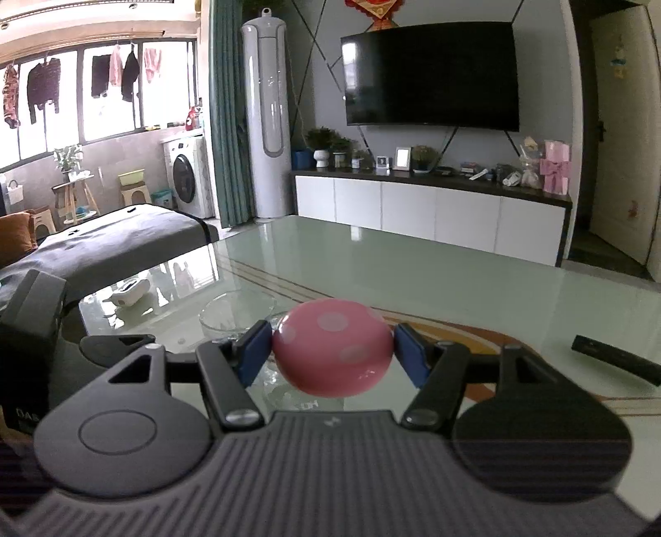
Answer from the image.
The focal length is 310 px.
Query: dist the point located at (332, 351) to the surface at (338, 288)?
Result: around 41.2 centimetres
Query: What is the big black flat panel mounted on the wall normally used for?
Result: It is a television, normally used for watching shows and films.
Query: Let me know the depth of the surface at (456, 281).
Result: around 52.7 centimetres
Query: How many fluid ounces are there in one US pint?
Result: There are 16 US fluid ounces in one US pint.
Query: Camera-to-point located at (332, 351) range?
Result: around 11.5 centimetres
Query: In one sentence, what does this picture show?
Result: It shows a gripper holding a pink spotted object over a shiny table in a home's living room.
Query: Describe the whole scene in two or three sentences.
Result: A black gripper holds a pink, round object with pale spots above a glossy, pale green table. Behind it is a living room with a wall-mounted television over a long white cabinet with a dark top. On the left, clothes hang by bright windows near a washing machine.
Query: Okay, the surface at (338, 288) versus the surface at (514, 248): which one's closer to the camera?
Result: the surface at (338, 288)
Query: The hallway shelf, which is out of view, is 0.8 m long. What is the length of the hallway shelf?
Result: 0.8 m
